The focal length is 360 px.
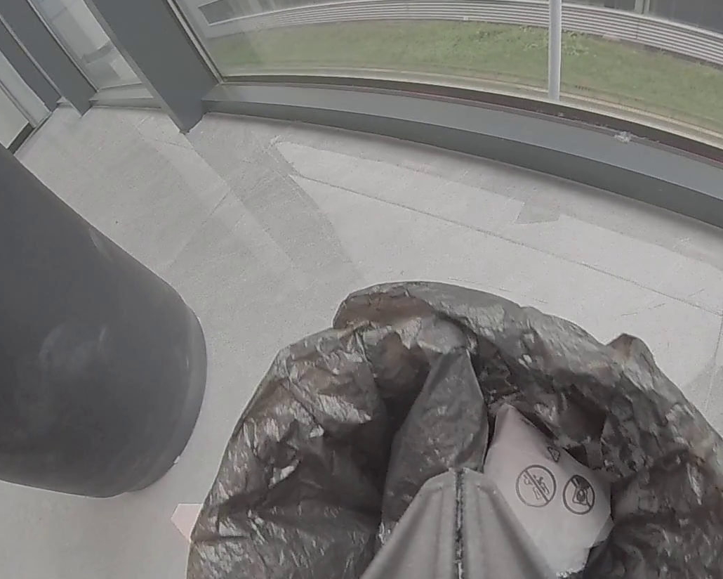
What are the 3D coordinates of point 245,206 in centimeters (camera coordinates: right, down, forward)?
(-20.9, -14.4, 64.7)

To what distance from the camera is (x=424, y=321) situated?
95 mm

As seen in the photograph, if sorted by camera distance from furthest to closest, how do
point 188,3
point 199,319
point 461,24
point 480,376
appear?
point 188,3, point 199,319, point 461,24, point 480,376

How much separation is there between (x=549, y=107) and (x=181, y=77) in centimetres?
87.7

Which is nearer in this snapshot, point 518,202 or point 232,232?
point 518,202

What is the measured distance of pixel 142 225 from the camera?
30.23 inches

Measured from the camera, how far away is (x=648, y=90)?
32.0cm

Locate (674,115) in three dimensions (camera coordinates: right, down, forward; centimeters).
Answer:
(37.9, -22.4, 31.8)

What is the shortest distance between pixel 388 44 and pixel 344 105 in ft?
0.434

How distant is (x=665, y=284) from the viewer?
315mm

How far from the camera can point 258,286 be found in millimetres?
538

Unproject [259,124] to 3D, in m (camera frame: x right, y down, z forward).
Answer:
(-0.239, -0.361, 0.782)

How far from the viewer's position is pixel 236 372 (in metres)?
0.481

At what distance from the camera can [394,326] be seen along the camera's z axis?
98 millimetres

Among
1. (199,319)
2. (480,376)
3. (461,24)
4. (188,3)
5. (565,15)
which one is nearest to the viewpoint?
(480,376)

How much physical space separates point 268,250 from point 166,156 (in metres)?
0.574

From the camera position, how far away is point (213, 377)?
491 millimetres

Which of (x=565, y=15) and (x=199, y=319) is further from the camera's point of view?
(x=199, y=319)

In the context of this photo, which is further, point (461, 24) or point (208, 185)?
point (208, 185)

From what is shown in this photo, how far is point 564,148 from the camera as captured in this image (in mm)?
399

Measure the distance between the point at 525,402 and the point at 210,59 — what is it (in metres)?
1.082

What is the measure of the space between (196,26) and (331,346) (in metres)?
1.023

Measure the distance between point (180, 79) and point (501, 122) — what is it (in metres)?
0.816
